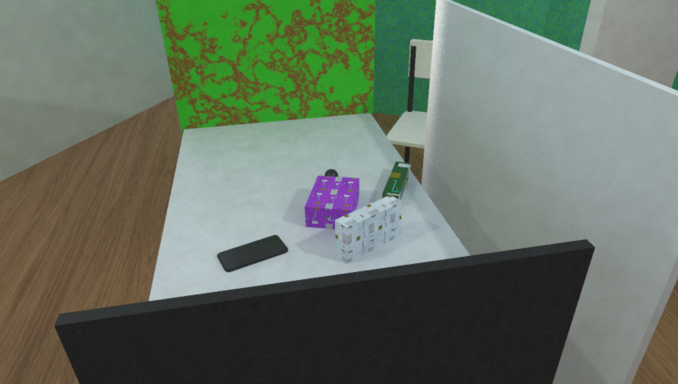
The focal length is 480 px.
The camera depth at the box @ <331, 201> is 46.4 inches.
The phone @ <252, 253> is at a depth of 42.9 inches.
The straight-line distance between the box @ <331, 201> and the spot at pixel <513, 272> is 22.6 inches.
Relative to the camera, the spot at pixel <26, 278> sits at a depth of 87.4 inches.
Along the camera's viewing axis, the spot at pixel <282, 254> is 43.2 inches out.
The camera is separated from the spot at pixel <388, 199> by 43.8 inches.
The distance between the lens and the spot at pixel <616, 153> is 36.8 inches.
As for the spot at pixel <171, 232> and the spot at pixel <513, 272>, the farther away is the spot at pixel <171, 232>.
